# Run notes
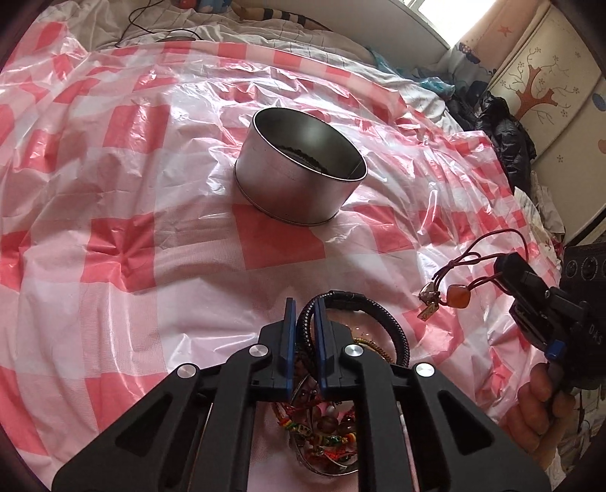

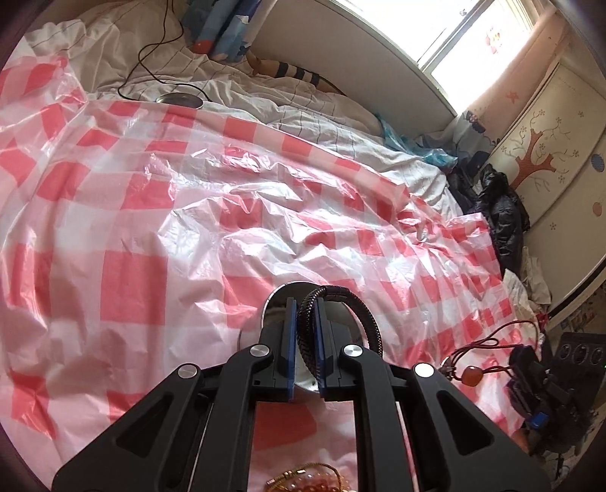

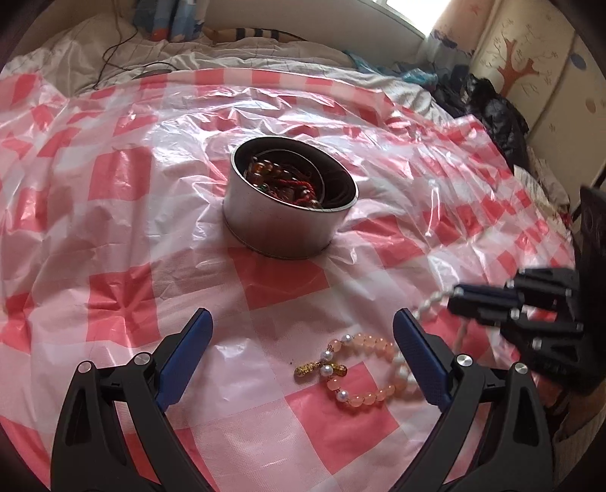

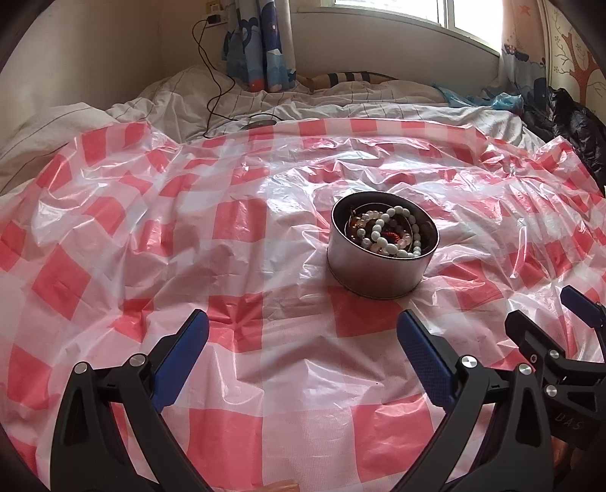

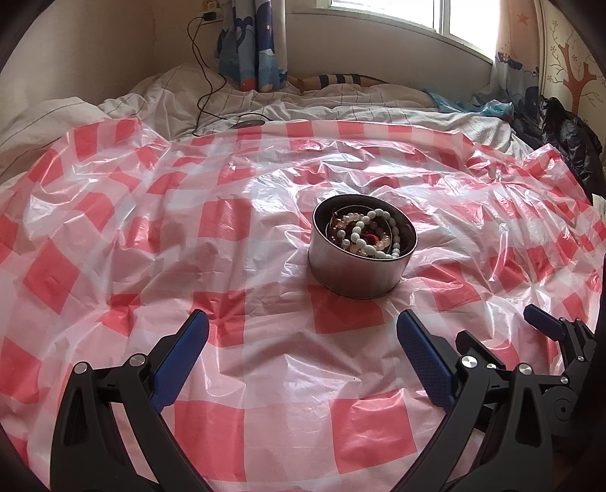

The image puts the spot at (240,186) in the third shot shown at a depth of 13.8 cm.
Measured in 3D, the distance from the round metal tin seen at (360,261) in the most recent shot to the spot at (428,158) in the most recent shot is 38.9 cm.
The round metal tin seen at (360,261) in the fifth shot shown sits 17.0 cm from the camera.
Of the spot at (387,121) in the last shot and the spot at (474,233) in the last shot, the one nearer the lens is the spot at (474,233) in the last shot.
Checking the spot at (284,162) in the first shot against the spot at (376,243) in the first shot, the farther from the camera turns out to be the spot at (376,243) in the first shot.
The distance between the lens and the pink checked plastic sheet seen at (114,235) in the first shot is 11.9 cm.
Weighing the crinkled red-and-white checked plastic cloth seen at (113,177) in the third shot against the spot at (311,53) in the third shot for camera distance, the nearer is the crinkled red-and-white checked plastic cloth seen at (113,177) in the third shot.
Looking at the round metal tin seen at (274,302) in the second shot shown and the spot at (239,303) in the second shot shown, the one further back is the spot at (239,303) in the second shot shown.
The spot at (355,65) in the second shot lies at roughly 75.0 cm from the camera.
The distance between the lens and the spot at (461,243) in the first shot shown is 30.0 cm.
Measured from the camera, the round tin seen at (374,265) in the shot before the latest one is 16.4 cm away.
